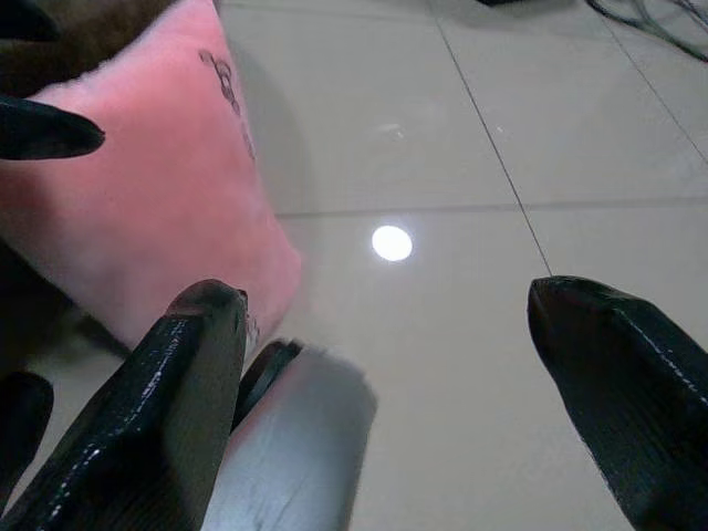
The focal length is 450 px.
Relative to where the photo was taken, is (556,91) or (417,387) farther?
(556,91)

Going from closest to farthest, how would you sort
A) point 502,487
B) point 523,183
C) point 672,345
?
point 672,345
point 502,487
point 523,183

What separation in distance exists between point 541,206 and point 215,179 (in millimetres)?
605

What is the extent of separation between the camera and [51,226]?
292 mm

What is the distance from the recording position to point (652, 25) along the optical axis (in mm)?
1163

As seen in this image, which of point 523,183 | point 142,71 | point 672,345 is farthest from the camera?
point 523,183

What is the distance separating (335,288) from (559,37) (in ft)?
2.800

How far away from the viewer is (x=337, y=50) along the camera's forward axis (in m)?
0.864

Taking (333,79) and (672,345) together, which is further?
(333,79)

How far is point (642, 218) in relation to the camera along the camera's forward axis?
0.818 m

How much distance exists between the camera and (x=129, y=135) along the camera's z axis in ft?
1.014

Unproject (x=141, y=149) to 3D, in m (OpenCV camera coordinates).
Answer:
(-0.150, -0.080, 0.319)

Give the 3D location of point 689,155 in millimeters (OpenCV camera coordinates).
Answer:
(689, -221, 923)

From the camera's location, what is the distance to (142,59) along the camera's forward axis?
324 mm

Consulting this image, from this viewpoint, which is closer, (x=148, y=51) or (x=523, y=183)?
(x=148, y=51)

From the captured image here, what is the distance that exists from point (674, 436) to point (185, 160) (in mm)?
354

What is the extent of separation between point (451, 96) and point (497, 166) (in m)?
0.171

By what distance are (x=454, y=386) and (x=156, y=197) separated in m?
0.438

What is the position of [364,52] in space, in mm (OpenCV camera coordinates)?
(21, -409, 876)

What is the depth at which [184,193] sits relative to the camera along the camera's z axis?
1.176ft

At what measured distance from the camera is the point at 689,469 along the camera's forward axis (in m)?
0.063

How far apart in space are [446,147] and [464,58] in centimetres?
25.3

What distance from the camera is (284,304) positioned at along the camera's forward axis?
0.555m
